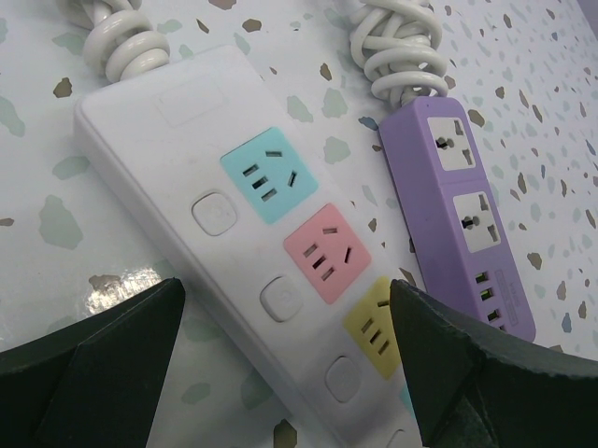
Could you check if point column 428, row 337 is closer to the camera than 4 cm? (Y/N)
N.
Which of point column 555, row 280 and point column 278, row 340 is at the front, depth-wise?
Point column 278, row 340.
For my depth test, please say which of point column 276, row 350 and point column 362, row 258 is the farther object.
Point column 362, row 258.
Please identify which of point column 325, row 73 and point column 260, row 123 is nearest the camera.
Point column 260, row 123.
Report the point-to-point distance between point column 362, row 258 and point column 325, row 73. Use cm.
13.2 cm.
Next, the distance between point column 278, row 340 and point column 276, row 350. Use cm.
0.4 cm.
